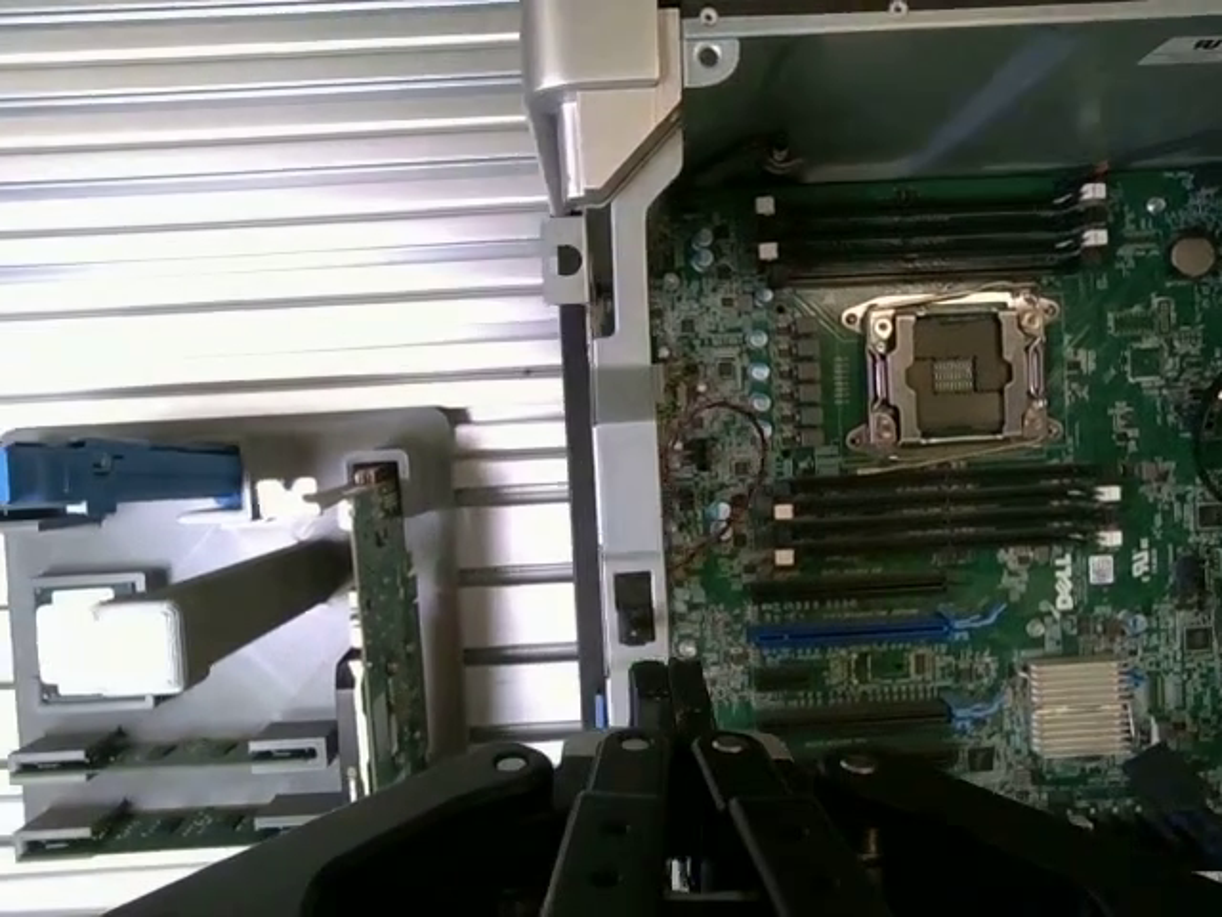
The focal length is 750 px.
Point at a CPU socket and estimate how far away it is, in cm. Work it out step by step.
Location: (951, 362)
Edge pixels: (868, 376), (1045, 367)
Apparent size = sqrt((1045 - 868)^2 + (376 - 367)^2) = 177 px
Physical size ≈ 8.3 cm
Depth = focal length * physical size / apparent size = 750 * 8.3 / 177 = 35.2 cm
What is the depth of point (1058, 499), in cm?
34.6
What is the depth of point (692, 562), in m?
0.350
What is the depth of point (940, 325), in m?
0.345
